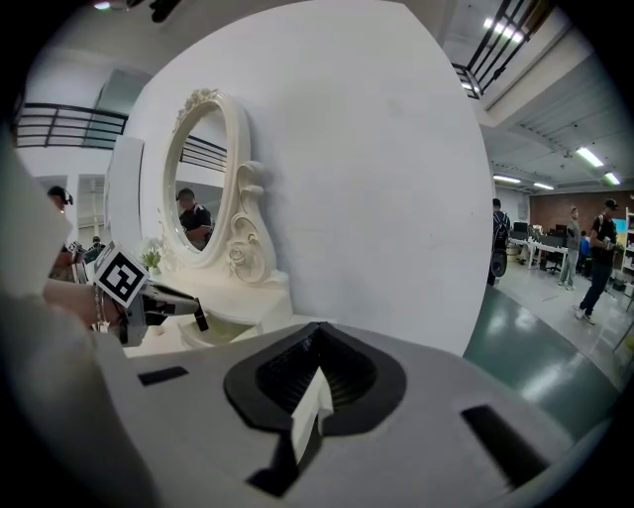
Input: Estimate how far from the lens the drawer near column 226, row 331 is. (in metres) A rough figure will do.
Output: 0.30 metres.
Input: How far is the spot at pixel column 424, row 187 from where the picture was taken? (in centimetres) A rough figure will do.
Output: 28 centimetres.
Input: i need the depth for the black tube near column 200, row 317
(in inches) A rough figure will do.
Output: 10 inches.
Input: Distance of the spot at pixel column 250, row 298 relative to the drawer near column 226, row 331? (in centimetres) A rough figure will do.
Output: 11 centimetres.
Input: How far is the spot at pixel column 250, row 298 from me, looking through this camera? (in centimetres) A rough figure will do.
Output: 33 centimetres.
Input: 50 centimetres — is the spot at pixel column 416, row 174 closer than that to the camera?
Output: Yep.
